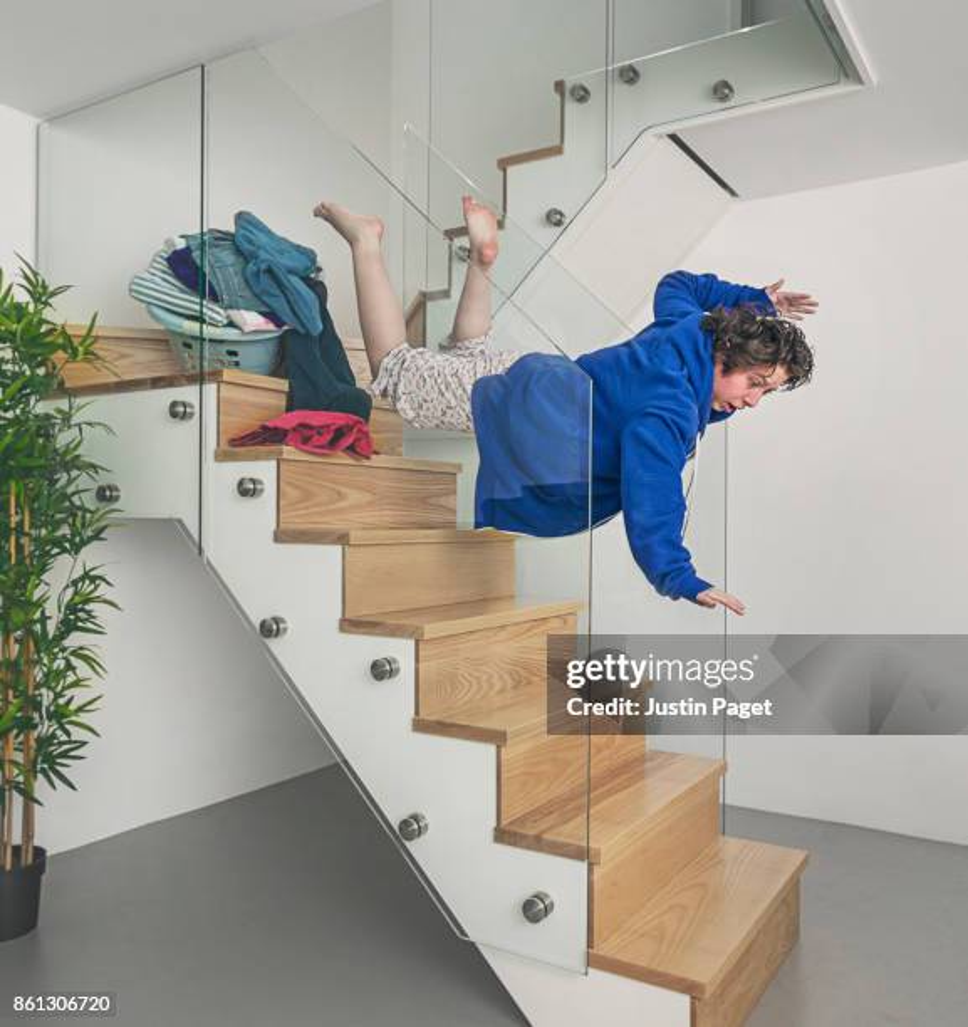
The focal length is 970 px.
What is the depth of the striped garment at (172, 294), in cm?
241.1
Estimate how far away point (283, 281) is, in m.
2.455
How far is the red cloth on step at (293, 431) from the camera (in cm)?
234.6
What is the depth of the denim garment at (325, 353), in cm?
246.3
